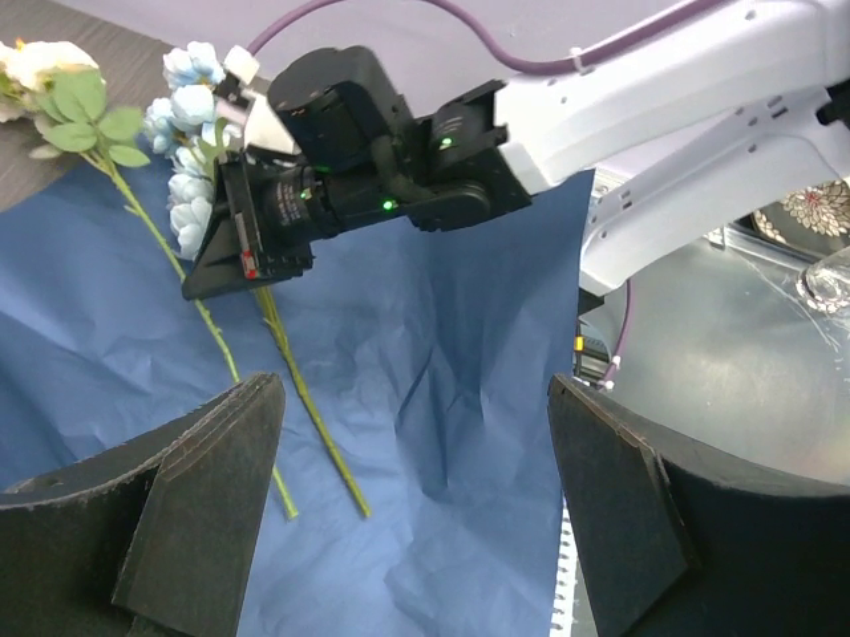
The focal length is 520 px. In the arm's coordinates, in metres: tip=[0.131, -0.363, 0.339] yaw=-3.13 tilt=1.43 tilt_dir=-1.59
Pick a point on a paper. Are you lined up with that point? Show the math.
Paper: pixel (429, 339)
Where the gripper would land, going straight down: (334, 549)
Gap right in the picture ≈ 0.074 m
Gap up in the picture ≈ 0.183 m
Picture right, in the arm's axes = (cos(yaw), sin(yaw)) = (cos(-3.13), sin(-3.13)) = (-1.000, -0.012)
Picture up, in the arm's axes = (-sin(yaw), cos(yaw)) = (0.012, -1.000)
Move = gap right × picture right + gap up × picture up = 0.074 × (-1.000, -0.012) + 0.183 × (0.012, -1.000) = (-0.072, -0.184) m
Goal = tip + move = (0.131, -0.363) + (-0.072, -0.184) = (0.059, -0.547) m
Length of the move = √((-0.072)² + (-0.184)²) = 0.198 m
Lined up (within 0.02 m)? 0.198 ≥ 0.02, so no
